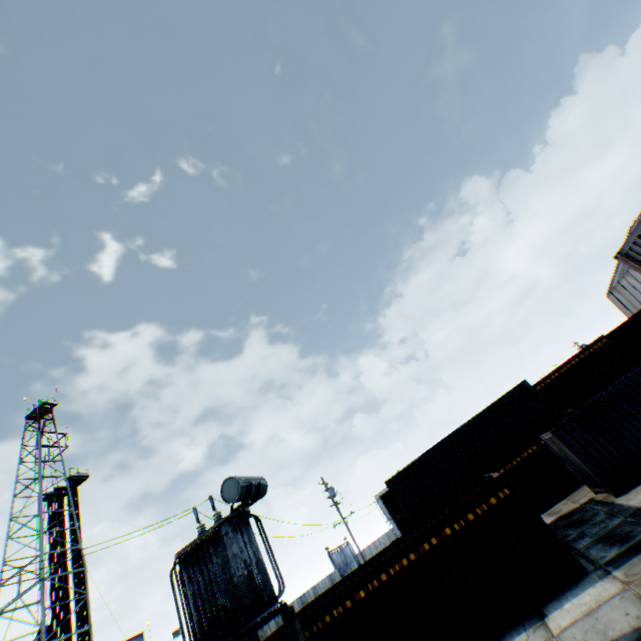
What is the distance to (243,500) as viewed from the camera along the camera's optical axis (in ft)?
35.5

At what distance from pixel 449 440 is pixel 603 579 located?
14516 millimetres

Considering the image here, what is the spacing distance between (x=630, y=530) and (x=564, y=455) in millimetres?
5511

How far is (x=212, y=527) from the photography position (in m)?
10.5

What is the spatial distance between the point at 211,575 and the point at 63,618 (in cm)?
3691

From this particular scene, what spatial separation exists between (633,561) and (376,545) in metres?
84.9

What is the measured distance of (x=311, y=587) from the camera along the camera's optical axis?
151 ft

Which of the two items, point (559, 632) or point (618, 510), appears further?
point (618, 510)

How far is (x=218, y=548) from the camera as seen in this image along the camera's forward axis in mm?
10273

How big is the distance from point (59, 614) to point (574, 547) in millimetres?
44124

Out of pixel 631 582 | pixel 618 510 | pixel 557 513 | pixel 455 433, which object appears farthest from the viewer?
pixel 455 433

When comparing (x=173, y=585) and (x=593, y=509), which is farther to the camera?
(x=593, y=509)

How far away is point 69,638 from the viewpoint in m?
29.8

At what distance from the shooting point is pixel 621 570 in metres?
8.06

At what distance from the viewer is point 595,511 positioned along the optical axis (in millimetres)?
12805

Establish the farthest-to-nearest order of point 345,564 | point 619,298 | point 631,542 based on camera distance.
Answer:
point 345,564
point 619,298
point 631,542

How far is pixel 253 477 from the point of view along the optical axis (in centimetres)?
1158

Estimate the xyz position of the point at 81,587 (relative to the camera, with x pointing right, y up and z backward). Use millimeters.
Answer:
(-23163, -25882, -31078)

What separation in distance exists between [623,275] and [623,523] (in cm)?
4705

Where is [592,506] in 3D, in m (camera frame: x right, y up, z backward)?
(11.49, -7.85, -13.54)

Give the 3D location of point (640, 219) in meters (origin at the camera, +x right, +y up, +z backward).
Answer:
(8.78, 2.76, -8.79)

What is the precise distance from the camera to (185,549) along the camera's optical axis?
10.3 m

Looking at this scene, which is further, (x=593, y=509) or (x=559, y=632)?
(x=593, y=509)
